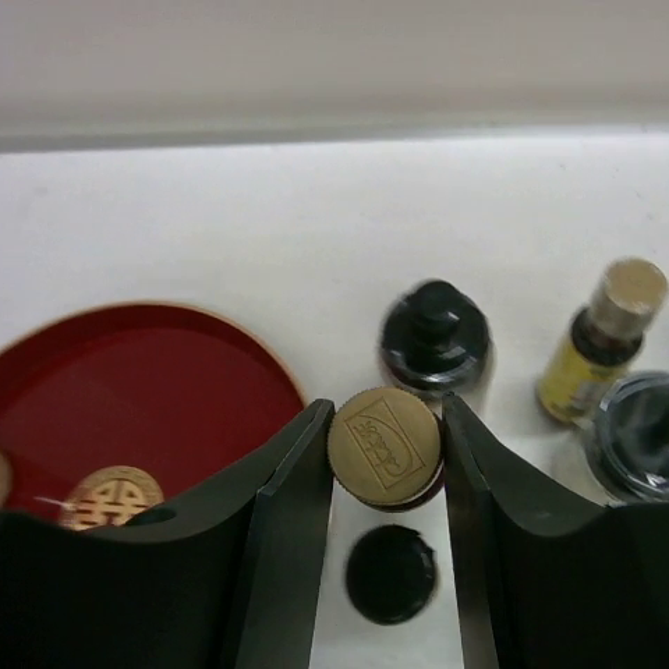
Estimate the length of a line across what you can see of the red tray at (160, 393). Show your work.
Actual size ≈ 18.6 cm
Opposite edges: (12, 468), (244, 332)
Apparent size = √((244 - 12)² + (468 - 332)²) = 269 px
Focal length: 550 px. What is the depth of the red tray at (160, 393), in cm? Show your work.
Depth = focal length · actual size / apparent size = 550 · 18.6 / 269 = 38.0 cm
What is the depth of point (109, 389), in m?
0.396
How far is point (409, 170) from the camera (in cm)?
46.6
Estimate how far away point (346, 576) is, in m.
0.241
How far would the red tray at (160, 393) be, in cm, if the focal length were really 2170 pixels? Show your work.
Depth = focal length · actual size / apparent size = 2170 · 18.6 / 269 = 150.0 cm
